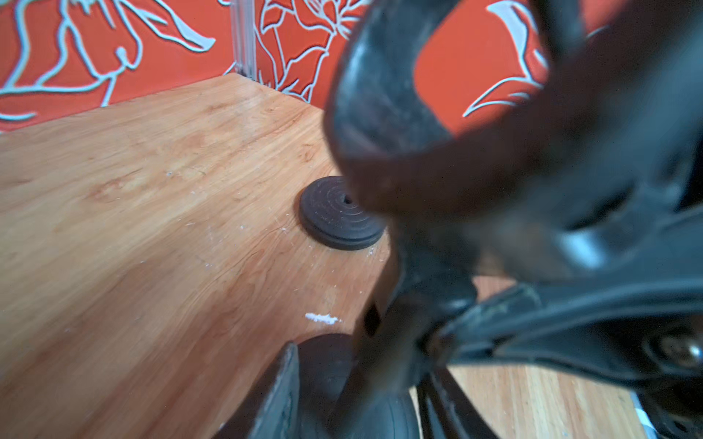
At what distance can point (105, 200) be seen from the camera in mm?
249

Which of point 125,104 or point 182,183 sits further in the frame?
point 125,104

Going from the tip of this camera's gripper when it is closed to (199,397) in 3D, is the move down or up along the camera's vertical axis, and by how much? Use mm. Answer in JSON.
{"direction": "down", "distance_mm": 64}

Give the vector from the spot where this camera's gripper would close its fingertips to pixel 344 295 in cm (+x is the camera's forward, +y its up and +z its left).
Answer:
(14.2, -2.5, 1.1)

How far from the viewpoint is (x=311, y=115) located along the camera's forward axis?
0.496 metres

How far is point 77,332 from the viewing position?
0.561 ft

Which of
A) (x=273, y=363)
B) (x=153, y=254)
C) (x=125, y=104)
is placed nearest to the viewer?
(x=273, y=363)

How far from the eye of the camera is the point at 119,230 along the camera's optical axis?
0.230 m

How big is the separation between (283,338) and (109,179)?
0.841 ft

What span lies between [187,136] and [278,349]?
315mm

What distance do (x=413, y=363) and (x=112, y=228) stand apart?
0.294 m

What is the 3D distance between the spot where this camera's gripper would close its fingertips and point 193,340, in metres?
0.155

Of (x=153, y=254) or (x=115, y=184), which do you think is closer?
(x=153, y=254)

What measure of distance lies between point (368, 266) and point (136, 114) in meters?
0.397

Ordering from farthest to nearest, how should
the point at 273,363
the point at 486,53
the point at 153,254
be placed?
the point at 486,53, the point at 153,254, the point at 273,363

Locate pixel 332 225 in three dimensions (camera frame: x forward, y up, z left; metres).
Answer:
(0.274, -0.013, 0.026)

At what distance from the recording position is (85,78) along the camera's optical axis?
0.354 meters

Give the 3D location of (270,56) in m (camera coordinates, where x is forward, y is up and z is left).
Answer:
(0.591, 0.352, 0.204)

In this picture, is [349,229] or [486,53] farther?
[486,53]

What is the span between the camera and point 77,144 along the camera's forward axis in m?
0.293

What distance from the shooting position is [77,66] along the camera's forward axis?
342mm

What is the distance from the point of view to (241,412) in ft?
0.203

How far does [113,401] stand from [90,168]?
244 millimetres

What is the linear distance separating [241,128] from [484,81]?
44.8 centimetres

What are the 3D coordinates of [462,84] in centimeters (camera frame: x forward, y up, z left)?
(48.4, 23.6, -21.0)

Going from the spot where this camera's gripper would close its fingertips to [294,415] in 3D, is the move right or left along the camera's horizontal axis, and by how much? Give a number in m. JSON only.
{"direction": "left", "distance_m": 0.022}

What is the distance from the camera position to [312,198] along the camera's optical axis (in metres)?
0.296
